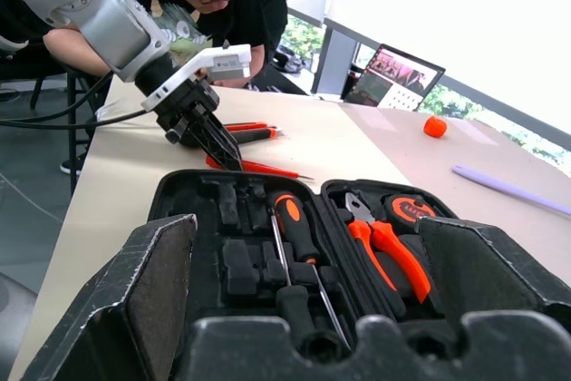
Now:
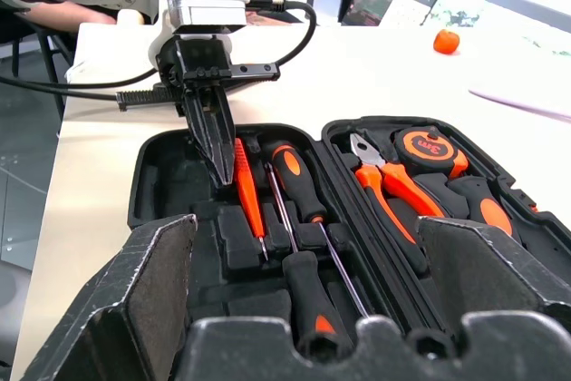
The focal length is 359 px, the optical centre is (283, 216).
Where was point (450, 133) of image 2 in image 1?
[434, 203]
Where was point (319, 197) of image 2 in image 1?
[314, 242]
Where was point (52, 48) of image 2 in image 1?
[77, 88]
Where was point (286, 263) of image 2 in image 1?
[280, 293]
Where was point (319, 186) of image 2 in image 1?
[315, 233]
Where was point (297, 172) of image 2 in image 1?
[297, 218]
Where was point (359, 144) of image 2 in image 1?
[353, 202]
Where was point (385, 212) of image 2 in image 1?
[372, 262]
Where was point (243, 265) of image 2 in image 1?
[241, 291]
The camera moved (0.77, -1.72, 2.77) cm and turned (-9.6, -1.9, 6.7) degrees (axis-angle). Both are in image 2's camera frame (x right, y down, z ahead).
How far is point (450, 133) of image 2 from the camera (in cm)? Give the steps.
Match in image 1: (434, 203)
Lens distortion: small
With the camera's turn undone = (434, 203) rotated by (9.6, 1.9, -6.7) degrees = (446, 122)
Disparity in y = 122 - 133 = -11 px
Pixels from centre = 122 - 216 = -94 px
Depth = (focal length * move down - pixels from centre * move ahead) / disparity = (359 * (-1.72) - (-94) * 2.77) / (-11) = (-617.48 - (-260.38)) / (-11) = -357.1 / (-11) = 32.5 cm
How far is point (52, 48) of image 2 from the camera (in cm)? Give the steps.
Match in image 1: (77, 88)
Lens distortion: small
With the camera's turn undone = (77, 88) rotated by (9.6, 1.9, -6.7) degrees = (61, 45)
Disparity in x = 61 - 52 = 9 px, too small to triangulate
Depth: about 97.5 cm
